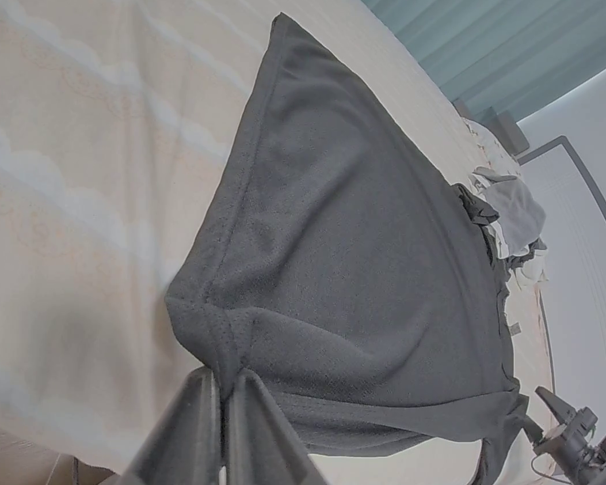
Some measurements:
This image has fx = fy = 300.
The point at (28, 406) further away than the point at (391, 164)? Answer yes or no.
No.
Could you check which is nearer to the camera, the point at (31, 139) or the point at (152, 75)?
The point at (31, 139).
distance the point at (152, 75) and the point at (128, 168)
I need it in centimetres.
Approx. 7.1 cm.
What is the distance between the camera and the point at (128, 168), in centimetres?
Approx. 11.8 cm.
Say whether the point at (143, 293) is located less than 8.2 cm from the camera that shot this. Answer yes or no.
No.
